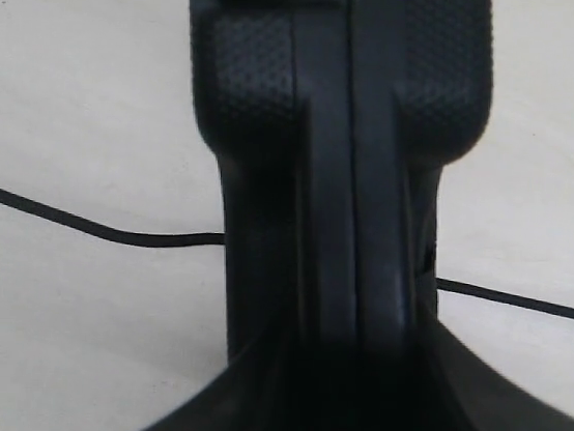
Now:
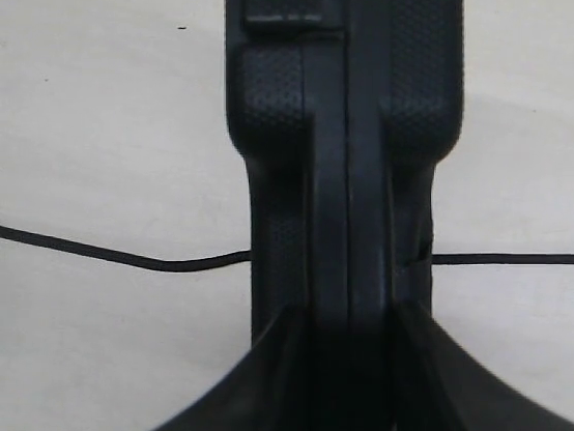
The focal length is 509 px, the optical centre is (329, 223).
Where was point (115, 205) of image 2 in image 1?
[68, 160]
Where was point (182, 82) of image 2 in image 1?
[167, 33]
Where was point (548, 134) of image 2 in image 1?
[544, 160]
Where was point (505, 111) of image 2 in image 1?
[506, 129]
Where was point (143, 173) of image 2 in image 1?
[106, 128]
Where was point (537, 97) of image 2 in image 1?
[539, 121]
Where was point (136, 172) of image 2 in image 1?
[98, 126]
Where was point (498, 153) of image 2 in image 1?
[493, 172]
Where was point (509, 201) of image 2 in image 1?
[495, 223]
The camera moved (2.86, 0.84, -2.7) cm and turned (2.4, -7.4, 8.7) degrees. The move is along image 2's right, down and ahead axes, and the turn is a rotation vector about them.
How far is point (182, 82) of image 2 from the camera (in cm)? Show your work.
Match in image 1: (167, 33)
Lens distortion: small
With the camera's turn undone = (167, 33) rotated by (-2.4, 7.4, -8.7) degrees = (215, 83)
Parallax in x = 215 - 182 = 33 px
Pixels from centre = 215 - 329 = -114 px
Depth = (focal length × move right - pixels from centre × move ahead) / parallax = (509 × 2.86 - (-114) × (-2.7)) / 33 = (1455.74 - 307.8) / 33 = 1147.94 / 33 = 34.8 cm
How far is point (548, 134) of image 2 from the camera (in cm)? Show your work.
Match in image 1: (544, 160)
Lens distortion: small
With the camera's turn undone = (544, 160) rotated by (-2.4, 7.4, -8.7) degrees = (613, 139)
Parallax in x = 613 - 548 = 65 px
Pixels from centre = 613 - 329 = 284 px
Depth = (focal length × move right - pixels from centre × move ahead) / parallax = (509 × 2.86 - 284 × (-2.7)) / 65 = (1455.74 - (-766.8)) / 65 = 2222.54 / 65 = 34.2 cm
